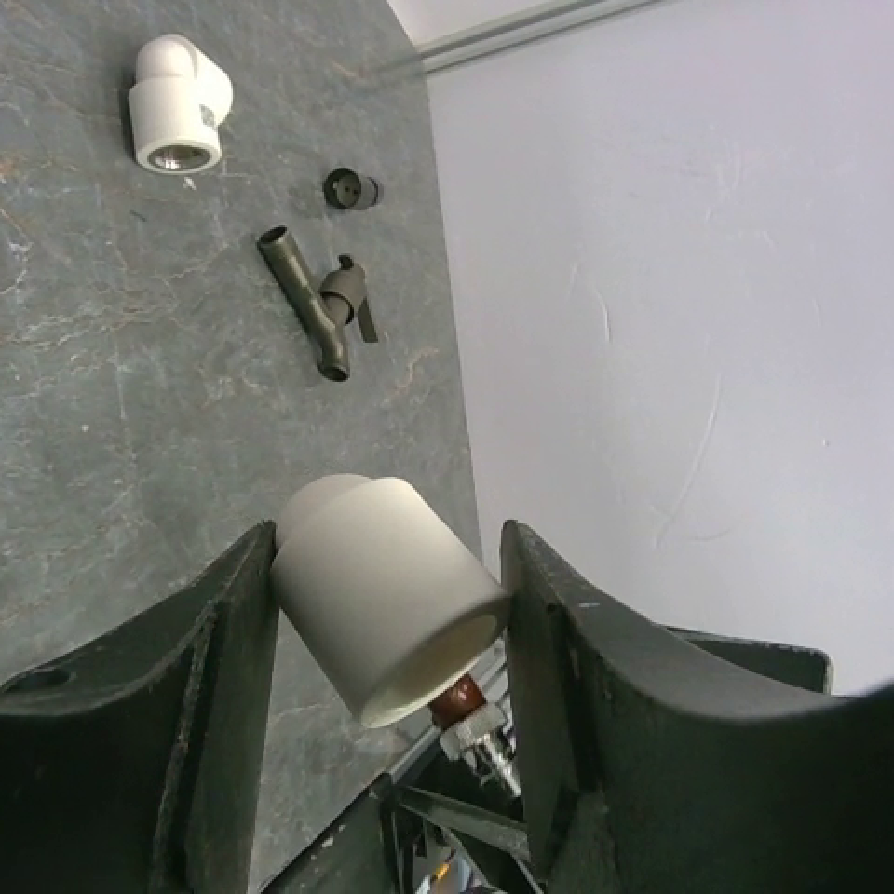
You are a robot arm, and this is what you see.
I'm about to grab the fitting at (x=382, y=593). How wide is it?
For the fitting at (x=382, y=593), the width is 1.8 in.
